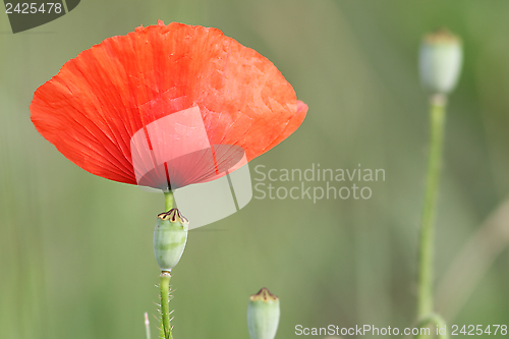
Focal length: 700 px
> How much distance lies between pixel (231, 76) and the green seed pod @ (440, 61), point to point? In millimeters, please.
73
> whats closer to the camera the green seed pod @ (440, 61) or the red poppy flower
red poppy flower
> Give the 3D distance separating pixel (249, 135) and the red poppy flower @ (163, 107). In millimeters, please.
21
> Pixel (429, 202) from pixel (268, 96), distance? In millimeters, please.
56
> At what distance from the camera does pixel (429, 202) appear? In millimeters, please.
187
